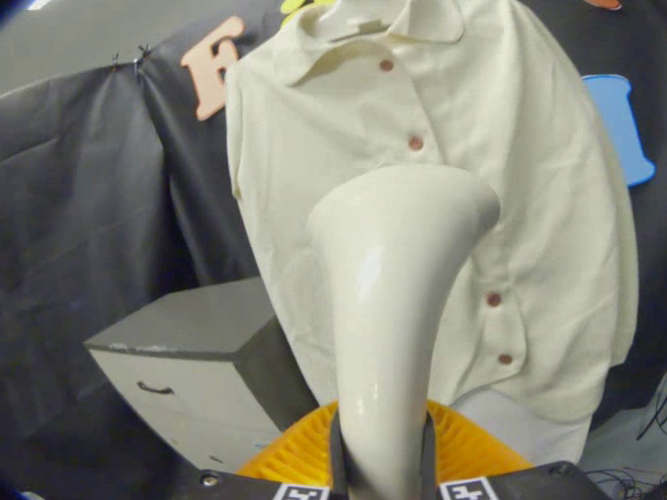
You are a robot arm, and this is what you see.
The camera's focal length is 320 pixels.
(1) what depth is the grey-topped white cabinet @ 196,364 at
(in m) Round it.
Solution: 0.37 metres
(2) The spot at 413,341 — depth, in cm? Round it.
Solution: 11 centimetres
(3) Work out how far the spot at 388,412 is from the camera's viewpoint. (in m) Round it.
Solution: 0.10 metres
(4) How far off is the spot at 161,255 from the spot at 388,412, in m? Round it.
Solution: 0.87 metres
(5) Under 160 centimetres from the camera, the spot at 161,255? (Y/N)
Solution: Y
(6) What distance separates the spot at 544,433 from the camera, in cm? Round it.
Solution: 27 centimetres
